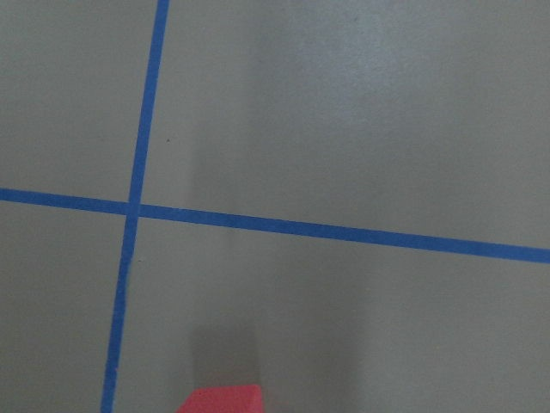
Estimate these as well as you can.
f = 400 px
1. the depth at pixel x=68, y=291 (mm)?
about 311 millimeters
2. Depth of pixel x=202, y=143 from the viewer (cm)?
about 31.0 centimeters
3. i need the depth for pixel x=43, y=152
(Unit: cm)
about 32.3 centimeters
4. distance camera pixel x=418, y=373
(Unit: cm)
about 28.1 centimeters
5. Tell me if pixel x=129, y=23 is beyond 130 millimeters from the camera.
yes
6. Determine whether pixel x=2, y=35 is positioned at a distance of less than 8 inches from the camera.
no
